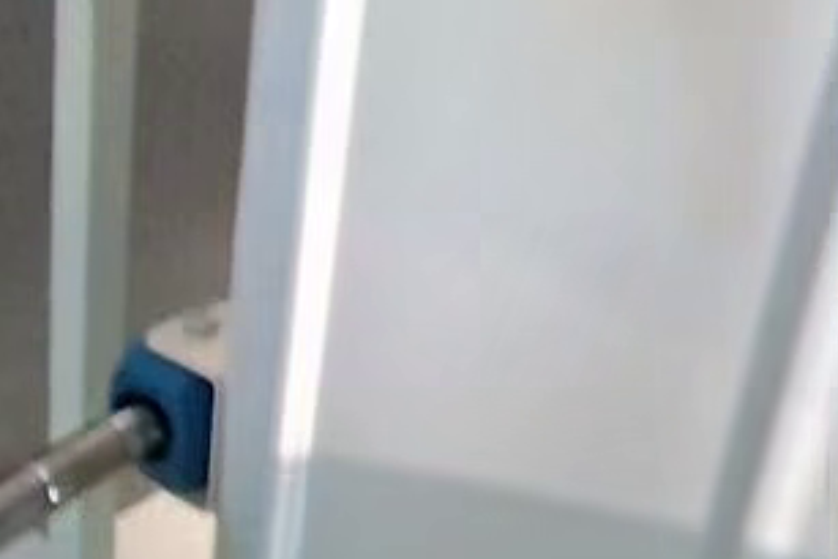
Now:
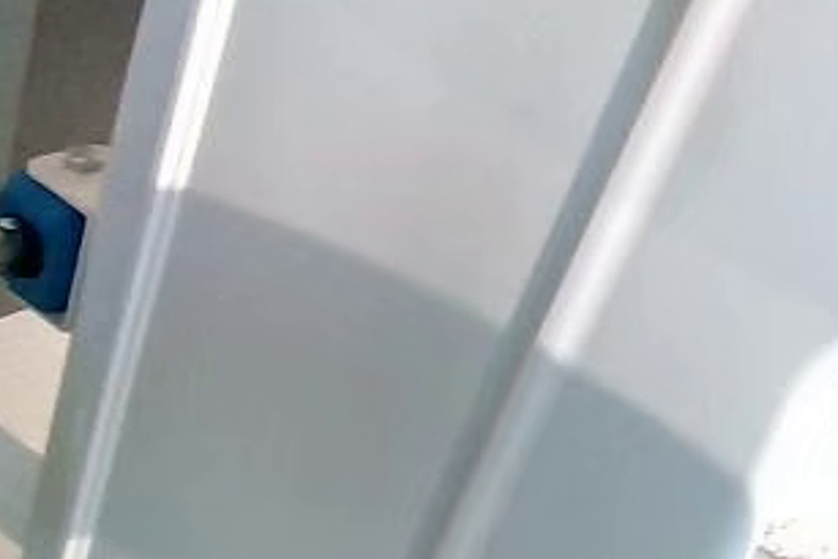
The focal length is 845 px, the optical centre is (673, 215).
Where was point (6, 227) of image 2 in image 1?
[135, 415]
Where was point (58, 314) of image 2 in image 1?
[199, 492]
